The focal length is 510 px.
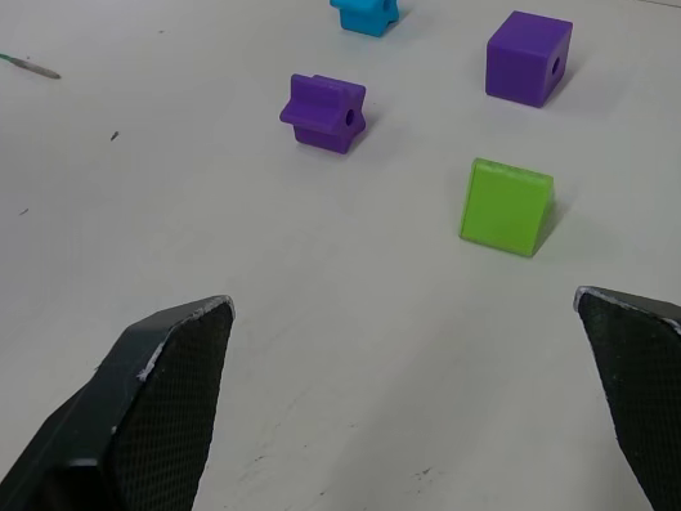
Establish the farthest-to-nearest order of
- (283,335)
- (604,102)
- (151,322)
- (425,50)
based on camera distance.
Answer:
(425,50) > (604,102) > (283,335) > (151,322)

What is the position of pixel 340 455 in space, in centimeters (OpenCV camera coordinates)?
(0.0, 6.1, 15.3)

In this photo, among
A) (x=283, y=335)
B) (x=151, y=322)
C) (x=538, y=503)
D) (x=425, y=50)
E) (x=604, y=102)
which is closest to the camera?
(x=151, y=322)

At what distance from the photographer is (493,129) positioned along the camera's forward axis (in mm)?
225

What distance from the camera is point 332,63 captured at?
28.5cm

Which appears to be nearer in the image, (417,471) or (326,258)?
(417,471)

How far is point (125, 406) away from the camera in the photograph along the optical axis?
61 mm

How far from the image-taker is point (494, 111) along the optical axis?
0.233 meters

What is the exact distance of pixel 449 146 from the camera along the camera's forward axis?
0.737ft

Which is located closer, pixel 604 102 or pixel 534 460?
pixel 534 460

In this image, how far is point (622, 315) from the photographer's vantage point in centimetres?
8.5

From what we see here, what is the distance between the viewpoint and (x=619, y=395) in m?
0.086

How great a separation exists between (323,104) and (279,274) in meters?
0.085

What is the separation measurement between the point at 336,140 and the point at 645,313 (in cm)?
17.5

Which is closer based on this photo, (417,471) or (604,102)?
(417,471)

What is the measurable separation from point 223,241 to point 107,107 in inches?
5.83

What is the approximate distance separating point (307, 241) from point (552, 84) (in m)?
0.136

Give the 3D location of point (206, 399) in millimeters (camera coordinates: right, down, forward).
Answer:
(-23, 25, 86)

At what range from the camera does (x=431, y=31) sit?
0.285 metres

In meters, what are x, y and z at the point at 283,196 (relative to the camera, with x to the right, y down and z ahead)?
(-0.025, -0.026, 0.227)

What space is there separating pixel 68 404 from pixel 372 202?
0.163m

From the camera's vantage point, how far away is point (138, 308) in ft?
0.674

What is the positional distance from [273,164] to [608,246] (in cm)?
14.9
